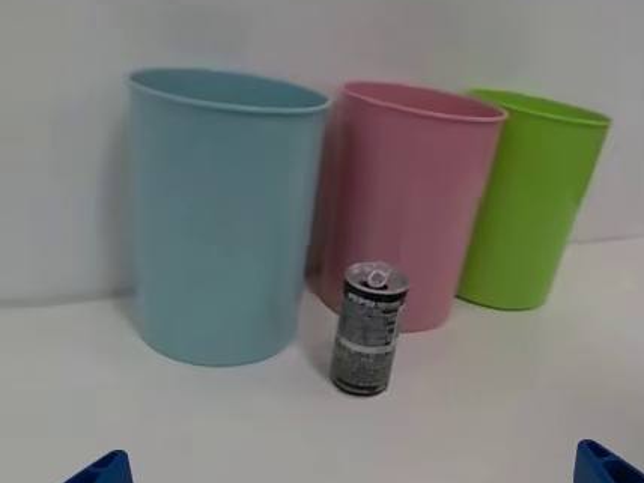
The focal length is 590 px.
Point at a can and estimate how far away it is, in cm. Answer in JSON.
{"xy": [369, 327], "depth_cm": 46.8}
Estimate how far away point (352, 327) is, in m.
0.474
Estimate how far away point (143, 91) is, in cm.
41.5
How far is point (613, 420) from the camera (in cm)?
50.5
